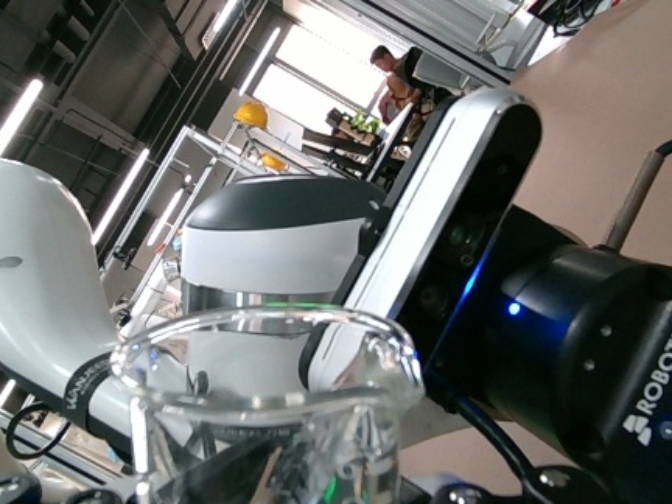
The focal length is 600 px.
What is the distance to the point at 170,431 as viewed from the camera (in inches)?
3.87

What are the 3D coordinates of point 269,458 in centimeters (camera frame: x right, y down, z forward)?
(-1.1, 3.3, 9.9)

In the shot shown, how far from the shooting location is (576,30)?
3.380 ft

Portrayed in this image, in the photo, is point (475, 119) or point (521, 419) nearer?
point (475, 119)

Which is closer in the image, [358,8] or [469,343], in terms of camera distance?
[469,343]

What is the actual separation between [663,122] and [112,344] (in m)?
0.54

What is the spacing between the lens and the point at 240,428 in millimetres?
98

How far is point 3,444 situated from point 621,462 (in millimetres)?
611

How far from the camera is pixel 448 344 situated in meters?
0.17

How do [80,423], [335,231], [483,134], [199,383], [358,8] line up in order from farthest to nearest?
1. [358,8]
2. [80,423]
3. [335,231]
4. [483,134]
5. [199,383]

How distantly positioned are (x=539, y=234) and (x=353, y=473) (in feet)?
0.34

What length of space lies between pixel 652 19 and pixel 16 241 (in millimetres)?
762

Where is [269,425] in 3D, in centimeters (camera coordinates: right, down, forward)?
(-1.1, 2.8, 9.9)

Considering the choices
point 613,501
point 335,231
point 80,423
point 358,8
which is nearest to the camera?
point 613,501

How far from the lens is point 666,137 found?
564 mm

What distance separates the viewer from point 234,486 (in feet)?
0.32

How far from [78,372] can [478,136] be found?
0.23 m

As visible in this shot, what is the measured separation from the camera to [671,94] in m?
0.60

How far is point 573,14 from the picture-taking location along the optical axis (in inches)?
41.94

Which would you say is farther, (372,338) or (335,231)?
(335,231)

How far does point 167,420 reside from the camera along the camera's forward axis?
0.322 feet

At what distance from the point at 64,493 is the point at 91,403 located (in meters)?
0.14

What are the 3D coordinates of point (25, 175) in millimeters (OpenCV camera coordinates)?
(-189, -47, 362)
